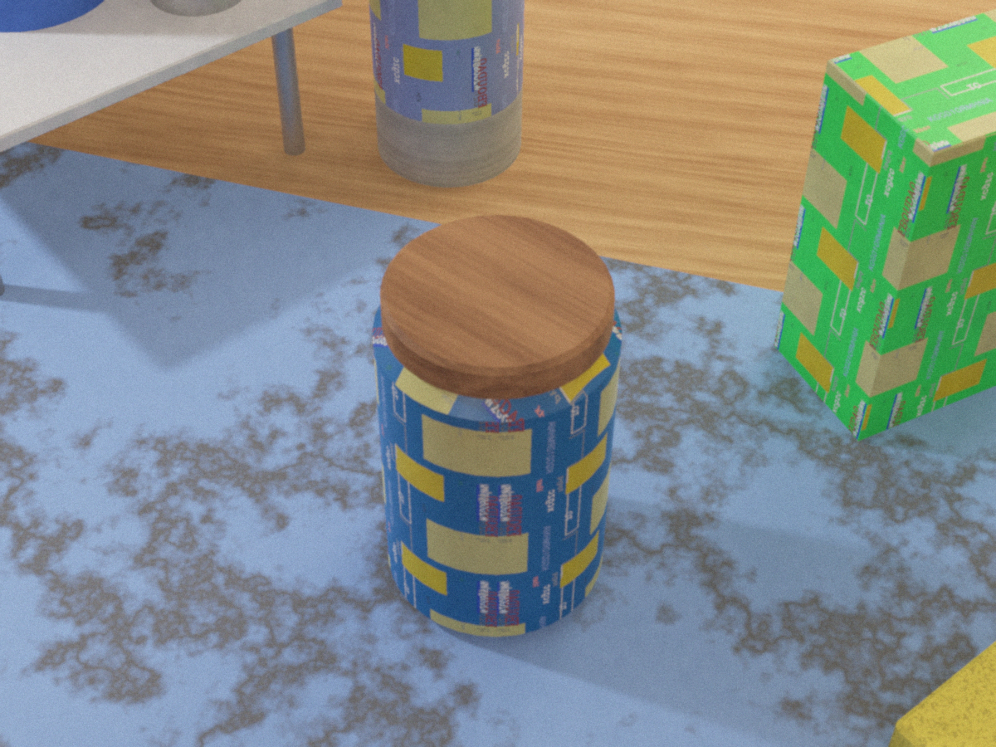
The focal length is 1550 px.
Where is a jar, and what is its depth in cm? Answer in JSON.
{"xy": [496, 421], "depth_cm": 50.7}
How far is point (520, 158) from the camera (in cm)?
81.2
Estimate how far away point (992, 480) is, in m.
0.660
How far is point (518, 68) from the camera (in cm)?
77.1
